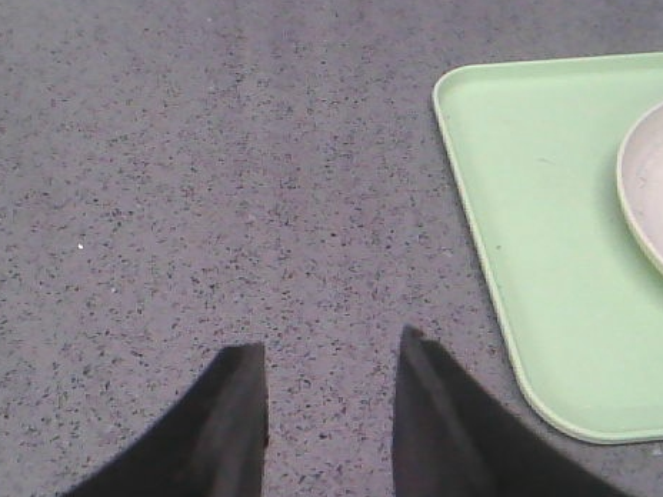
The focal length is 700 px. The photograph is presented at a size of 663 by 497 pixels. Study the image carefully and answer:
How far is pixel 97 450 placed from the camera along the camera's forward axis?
31.0 centimetres

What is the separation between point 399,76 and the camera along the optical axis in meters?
0.480

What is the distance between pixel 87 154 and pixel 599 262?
30.4 centimetres

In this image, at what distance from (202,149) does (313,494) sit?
0.225m

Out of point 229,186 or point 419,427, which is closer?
point 419,427

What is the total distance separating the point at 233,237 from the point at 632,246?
216 millimetres

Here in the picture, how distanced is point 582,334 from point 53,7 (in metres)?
0.447

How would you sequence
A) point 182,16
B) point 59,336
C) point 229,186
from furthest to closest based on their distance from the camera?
point 182,16, point 229,186, point 59,336

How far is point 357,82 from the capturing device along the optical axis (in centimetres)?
47.6

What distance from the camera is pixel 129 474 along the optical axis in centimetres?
7.6

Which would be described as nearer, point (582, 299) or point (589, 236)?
point (582, 299)

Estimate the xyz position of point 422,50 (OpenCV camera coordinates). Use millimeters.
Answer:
(65, -142, 499)

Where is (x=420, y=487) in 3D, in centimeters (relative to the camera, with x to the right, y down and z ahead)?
(1.3, 3.4, 10.1)

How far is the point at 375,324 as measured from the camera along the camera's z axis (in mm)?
351

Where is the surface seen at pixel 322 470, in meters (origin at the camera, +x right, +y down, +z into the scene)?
(-0.004, 0.095, 0.304)

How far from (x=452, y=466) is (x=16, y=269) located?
1.118 feet

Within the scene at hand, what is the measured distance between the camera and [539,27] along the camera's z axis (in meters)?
0.517

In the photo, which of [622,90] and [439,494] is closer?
[439,494]

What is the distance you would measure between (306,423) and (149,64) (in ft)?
0.962

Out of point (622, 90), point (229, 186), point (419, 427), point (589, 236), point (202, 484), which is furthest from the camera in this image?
point (622, 90)

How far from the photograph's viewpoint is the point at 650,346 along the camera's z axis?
1.116 ft

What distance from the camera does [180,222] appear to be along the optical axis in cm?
39.5

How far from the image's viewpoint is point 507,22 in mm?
521
